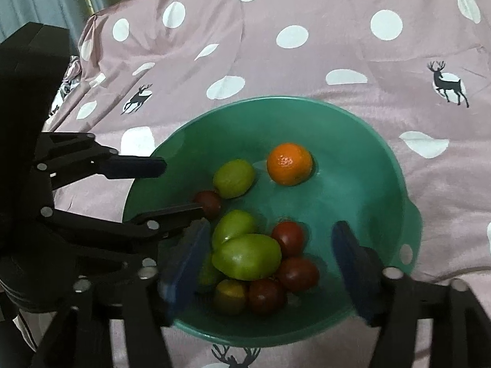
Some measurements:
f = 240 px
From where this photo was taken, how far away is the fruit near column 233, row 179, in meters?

It's about 0.229 m away.

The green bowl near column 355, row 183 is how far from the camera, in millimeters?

Depth: 208 mm.

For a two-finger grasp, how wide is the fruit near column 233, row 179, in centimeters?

Close to 4.2 cm.

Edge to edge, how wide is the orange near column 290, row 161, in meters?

Something like 0.044 m.

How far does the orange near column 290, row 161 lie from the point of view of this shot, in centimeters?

The camera is 22.4 cm from the orange near column 290, row 161.

